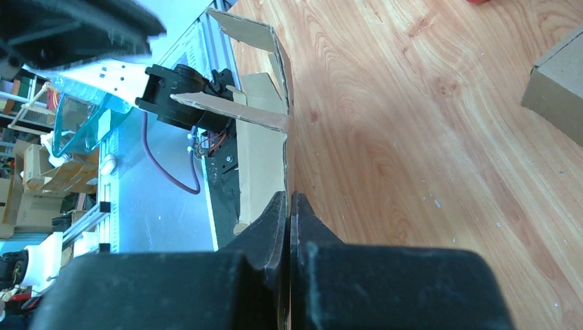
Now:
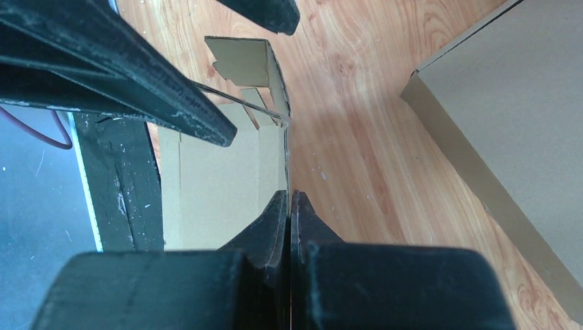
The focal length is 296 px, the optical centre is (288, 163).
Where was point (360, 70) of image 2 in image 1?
[466, 88]
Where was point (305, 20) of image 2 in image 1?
[399, 54]
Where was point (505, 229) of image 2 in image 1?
out of view
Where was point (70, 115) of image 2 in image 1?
[204, 170]
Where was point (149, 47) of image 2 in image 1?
moved
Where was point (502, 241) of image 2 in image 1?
out of view
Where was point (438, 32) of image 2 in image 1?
[561, 28]
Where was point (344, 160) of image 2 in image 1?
[461, 184]
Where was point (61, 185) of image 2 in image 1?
[195, 229]
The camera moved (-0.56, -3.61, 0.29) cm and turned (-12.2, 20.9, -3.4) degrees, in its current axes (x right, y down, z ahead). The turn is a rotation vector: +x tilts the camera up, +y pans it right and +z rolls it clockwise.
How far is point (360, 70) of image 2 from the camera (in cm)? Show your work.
Same point in image 1: (466, 88)
Lens distortion: small
Corrected for the turn = (466, 88) rotated by (12.2, -20.9, 3.4) degrees = (353, 39)
Shift in y = 39 − 70 = -31 px
Pixels from centre = 39 − 163 = -124 px
Depth = (focal length × move down − pixels from centre × move ahead) ÷ shift = (296 × (-3.61) − (-124) × 0.29) ÷ (-31) = (-1068.56 − (-35.96)) ÷ (-31) = -1032.6 ÷ (-31) = 33.3 cm
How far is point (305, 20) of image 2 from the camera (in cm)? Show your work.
Same point in image 1: (399, 54)
Lens distortion: small
Corrected for the turn = (399, 54) rotated by (12.2, -20.9, 3.4) degrees = (299, -10)
Shift in y = -10 − 20 = -30 px
Pixels from centre = -10 − 163 = -173 px
Depth = (focal length × move down − pixels from centre × move ahead) ÷ shift = (296 × (-3.61) − (-173) × 0.29) ÷ (-30) = (-1068.56 − (-50.17)) ÷ (-30) = -1018.39 ÷ (-30) = 33.9 cm
